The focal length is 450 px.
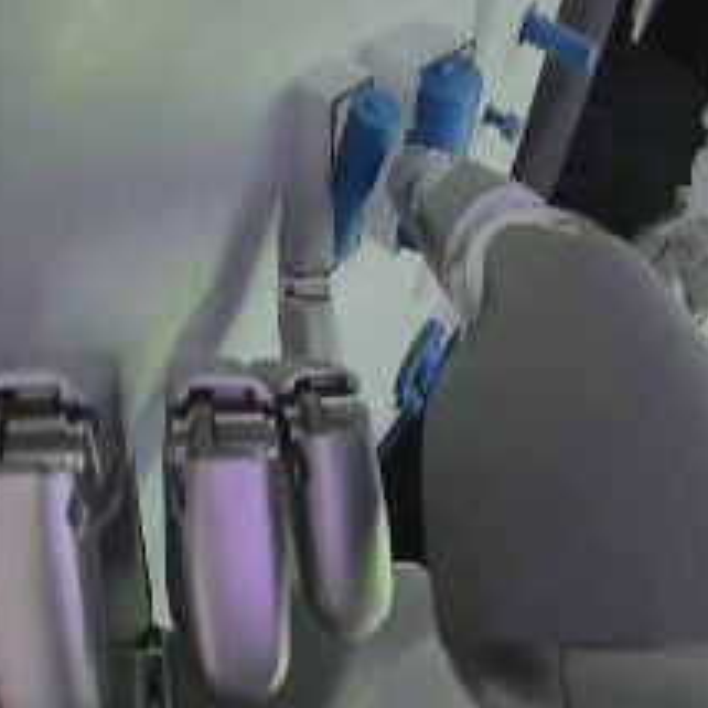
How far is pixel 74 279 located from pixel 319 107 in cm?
7.1

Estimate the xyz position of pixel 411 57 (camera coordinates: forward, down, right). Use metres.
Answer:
(0.123, -0.072, 0.017)

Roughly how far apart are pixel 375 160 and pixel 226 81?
4.5cm

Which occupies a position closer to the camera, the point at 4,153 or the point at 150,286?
the point at 4,153

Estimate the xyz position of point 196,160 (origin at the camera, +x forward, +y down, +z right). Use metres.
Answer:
(0.099, -0.037, -0.038)

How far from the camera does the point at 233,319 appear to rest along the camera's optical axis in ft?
0.462

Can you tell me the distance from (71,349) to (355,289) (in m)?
0.130

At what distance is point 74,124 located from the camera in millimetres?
71

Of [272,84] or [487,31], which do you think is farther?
[487,31]

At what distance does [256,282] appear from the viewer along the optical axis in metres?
0.142

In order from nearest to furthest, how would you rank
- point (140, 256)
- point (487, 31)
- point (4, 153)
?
point (4, 153) < point (140, 256) < point (487, 31)

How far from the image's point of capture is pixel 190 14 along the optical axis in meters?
0.078

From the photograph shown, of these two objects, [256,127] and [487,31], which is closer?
[256,127]

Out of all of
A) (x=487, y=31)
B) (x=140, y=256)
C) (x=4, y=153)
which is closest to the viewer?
(x=4, y=153)

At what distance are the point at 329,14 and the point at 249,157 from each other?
0.039m

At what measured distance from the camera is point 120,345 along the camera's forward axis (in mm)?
106

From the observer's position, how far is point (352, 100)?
115mm

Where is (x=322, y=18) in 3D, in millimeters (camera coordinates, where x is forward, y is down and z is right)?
(107, -73, -10)

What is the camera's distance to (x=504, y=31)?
194 mm

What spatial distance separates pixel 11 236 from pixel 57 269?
13 millimetres

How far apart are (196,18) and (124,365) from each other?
0.233 feet

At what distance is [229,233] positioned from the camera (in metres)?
0.121

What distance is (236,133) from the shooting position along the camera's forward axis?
0.105 meters
